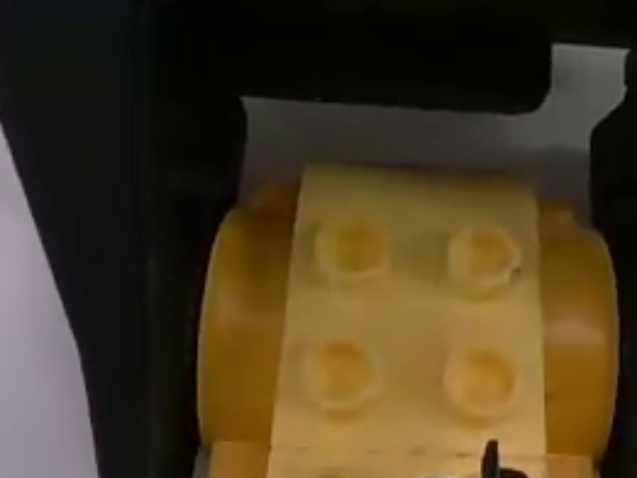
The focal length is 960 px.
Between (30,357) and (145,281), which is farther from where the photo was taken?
(30,357)

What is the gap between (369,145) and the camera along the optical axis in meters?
0.173

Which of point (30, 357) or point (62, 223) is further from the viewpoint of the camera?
point (30, 357)

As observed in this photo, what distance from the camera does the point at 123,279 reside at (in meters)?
0.112

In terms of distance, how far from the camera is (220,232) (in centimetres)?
13.1

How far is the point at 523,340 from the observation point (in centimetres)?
11.2

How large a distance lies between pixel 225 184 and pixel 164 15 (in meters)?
0.036

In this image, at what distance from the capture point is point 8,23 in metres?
0.104

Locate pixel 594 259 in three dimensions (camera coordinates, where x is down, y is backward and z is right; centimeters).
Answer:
(0.3, -12.3, 3.6)

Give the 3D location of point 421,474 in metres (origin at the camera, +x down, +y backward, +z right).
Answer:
(0.026, -0.105, 0.011)

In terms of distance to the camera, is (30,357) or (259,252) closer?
(259,252)

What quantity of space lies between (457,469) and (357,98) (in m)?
0.060

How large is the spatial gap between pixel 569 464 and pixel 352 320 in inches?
1.38

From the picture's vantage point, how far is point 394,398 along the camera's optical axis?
0.109 metres

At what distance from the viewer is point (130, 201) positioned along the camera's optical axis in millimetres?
109

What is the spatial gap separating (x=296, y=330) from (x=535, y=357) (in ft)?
0.092

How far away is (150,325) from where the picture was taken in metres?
0.114

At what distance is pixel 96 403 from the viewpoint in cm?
11.7

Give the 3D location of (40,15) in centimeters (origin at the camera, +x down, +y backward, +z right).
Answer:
(-2.4, -10.4, -2.9)
